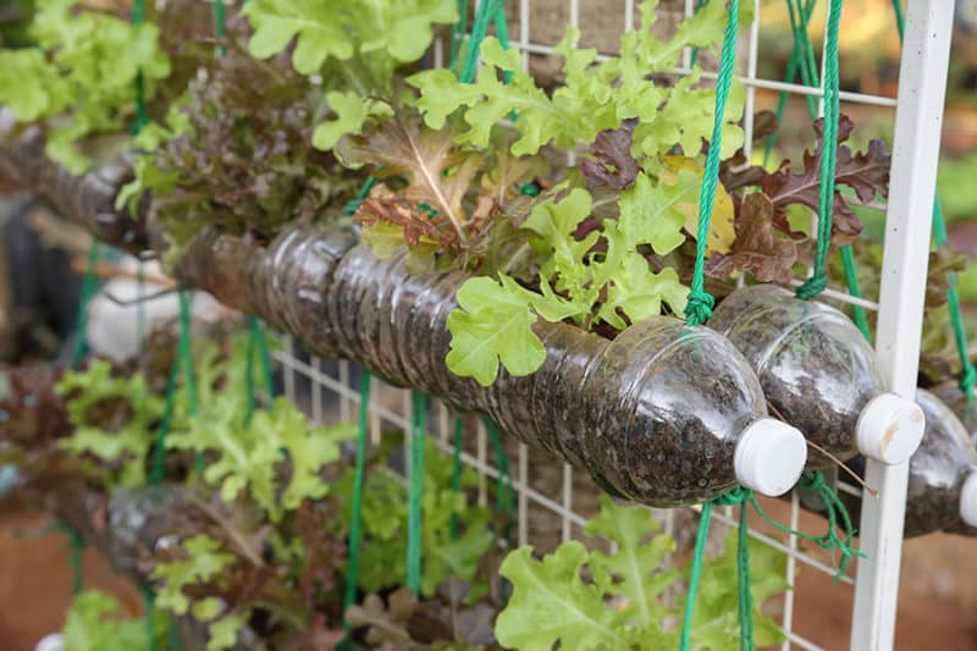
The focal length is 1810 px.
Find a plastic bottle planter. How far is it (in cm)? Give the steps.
Position in the image: (562, 408)
Endpoints: (191, 252), (801, 467)
Size in the image = √((801 − 191)² + (467 − 252)²) = 647 px
True size ≈ 27.8 cm
Distance = focal length × true size ÷ size in the image = 1810 × 27.8 ÷ 647 = 77.8 cm
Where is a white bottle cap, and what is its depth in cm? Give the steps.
Position in the image: (769, 457)
Endpoints: (756, 491), (783, 423)
Size in the image = √((783 − 756)² + (491 − 423)²) = 73 px
True size ≈ 3.0 cm
Distance = focal length × true size ÷ size in the image = 1810 × 3.0 ÷ 73 = 74.4 cm
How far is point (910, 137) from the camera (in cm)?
80.6
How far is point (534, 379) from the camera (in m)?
0.80
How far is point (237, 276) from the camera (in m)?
1.03
